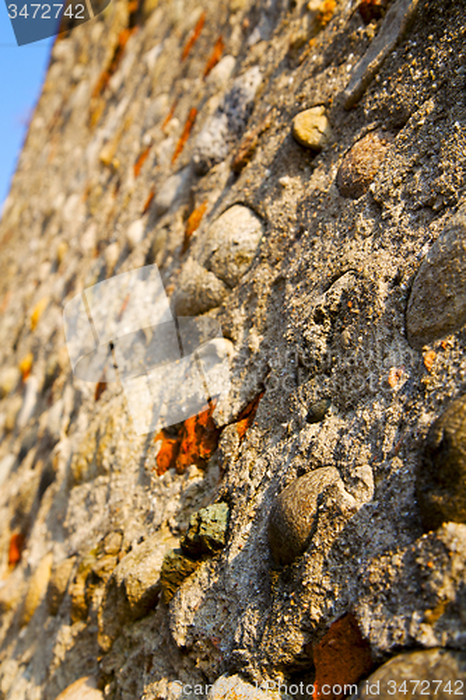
### distance camera the rounded stone at x=298, y=514
Reply in plain English.
Around 484 mm.

### Between the rounded stone at x=298, y=514 and the gray stone at x=132, y=588, what's the distance? Reply in plain English.
~220 mm

### Depth estimate for the point at x=342, y=431, please. Reply in plain English.
I'd say 503 mm.

### what depth is the gray stone at x=132, y=588 at
Reply in plain English.
Close to 614 mm.

